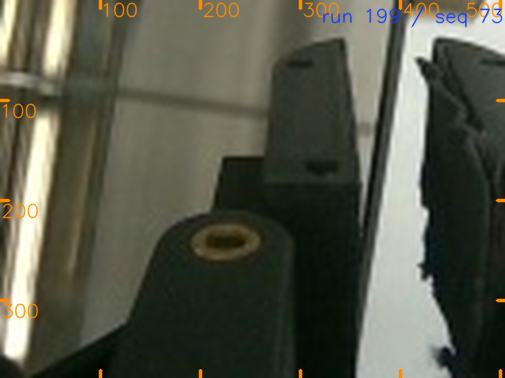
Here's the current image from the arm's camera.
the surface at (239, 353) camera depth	6 centimeters
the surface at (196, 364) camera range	6 centimeters
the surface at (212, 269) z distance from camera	7 centimeters
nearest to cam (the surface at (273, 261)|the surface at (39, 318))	The surface at (273, 261)
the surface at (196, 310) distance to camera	7 centimeters
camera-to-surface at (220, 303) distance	7 centimeters
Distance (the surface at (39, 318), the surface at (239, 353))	17 centimeters
